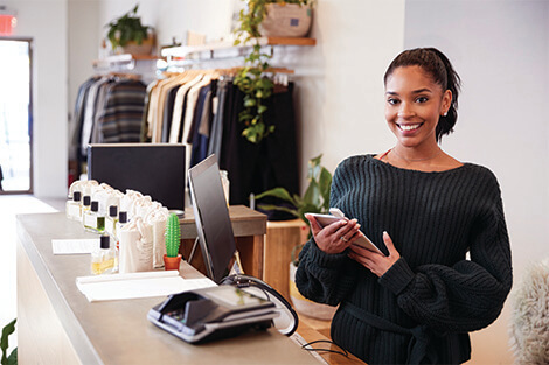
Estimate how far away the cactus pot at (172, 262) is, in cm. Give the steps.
Endpoints: (163, 259), (181, 259)
True size ≈ 5.4 cm
Size in the image = 181 - 163 = 18 px
Focal length ≈ 660 px
Depth = focal length * true size / size in the image = 660 * 5.4 / 18 = 198.0 cm
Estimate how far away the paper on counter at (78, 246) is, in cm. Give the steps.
Endpoints: (51, 246), (99, 245)
True size ≈ 16.9 cm
Size in the image = sqrt((99 - 51)^2 + (246 - 245)^2) = 48 px
Depth = focal length * true size / size in the image = 660 * 16.9 / 48 = 232.4 cm
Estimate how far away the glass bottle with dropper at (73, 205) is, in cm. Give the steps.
Endpoints: (75, 191), (74, 219)
True size ≈ 12.1 cm
Size in the image = sqrt((75 - 74)^2 + (219 - 191)^2) = 28 px
Depth = focal length * true size / size in the image = 660 * 12.1 / 28 = 285.2 cm
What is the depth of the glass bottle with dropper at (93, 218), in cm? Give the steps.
Endpoints: (93, 200), (93, 231)
True size ≈ 11.9 cm
Size in the image = 231 - 200 = 31 px
Depth = focal length * true size / size in the image = 660 * 11.9 / 31 = 253.4 cm
